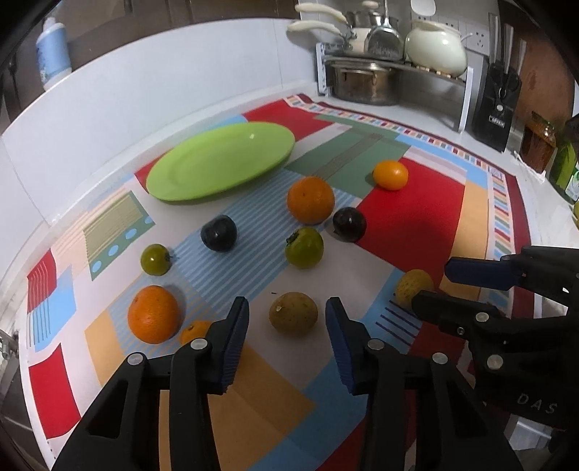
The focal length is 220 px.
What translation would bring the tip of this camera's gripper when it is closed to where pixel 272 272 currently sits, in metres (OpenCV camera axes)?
(-0.010, -0.015, 0.035)

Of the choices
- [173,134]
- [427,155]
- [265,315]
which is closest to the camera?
[265,315]

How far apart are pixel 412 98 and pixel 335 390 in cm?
75.8

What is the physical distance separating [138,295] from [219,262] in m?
0.072

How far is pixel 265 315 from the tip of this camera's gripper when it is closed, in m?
0.022

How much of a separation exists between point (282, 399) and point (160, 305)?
0.095 meters

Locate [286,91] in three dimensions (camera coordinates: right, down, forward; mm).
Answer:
(-1, -374, 446)

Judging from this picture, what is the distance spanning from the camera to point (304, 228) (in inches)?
6.25

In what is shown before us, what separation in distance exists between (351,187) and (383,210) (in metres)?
0.046

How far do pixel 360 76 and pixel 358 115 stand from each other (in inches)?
5.06

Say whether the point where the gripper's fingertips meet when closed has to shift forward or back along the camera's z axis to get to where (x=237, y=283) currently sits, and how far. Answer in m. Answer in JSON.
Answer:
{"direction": "forward", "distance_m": 0.031}

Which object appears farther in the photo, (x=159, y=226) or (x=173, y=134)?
(x=173, y=134)

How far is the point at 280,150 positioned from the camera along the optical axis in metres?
0.263

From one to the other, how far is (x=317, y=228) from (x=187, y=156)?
0.256 m

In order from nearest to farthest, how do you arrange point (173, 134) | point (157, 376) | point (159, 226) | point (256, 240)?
point (157, 376) → point (256, 240) → point (159, 226) → point (173, 134)

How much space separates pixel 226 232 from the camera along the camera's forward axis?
0.561ft

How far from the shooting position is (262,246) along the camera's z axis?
0.182 m

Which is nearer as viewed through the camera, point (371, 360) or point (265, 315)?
point (371, 360)

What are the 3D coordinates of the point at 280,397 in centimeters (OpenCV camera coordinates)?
(-0.3, 8.7, 10.7)

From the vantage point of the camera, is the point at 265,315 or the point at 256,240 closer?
the point at 265,315

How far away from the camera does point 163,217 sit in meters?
0.228

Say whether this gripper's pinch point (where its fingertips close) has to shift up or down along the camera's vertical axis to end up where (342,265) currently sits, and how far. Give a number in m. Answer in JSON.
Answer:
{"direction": "up", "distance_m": 0.020}

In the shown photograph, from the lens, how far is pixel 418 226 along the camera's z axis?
0.586ft

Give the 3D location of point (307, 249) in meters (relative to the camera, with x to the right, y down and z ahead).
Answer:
(0.014, 0.002, 0.150)

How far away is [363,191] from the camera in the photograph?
0.710ft

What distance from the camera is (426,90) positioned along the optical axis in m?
0.445

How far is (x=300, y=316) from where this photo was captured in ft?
0.391
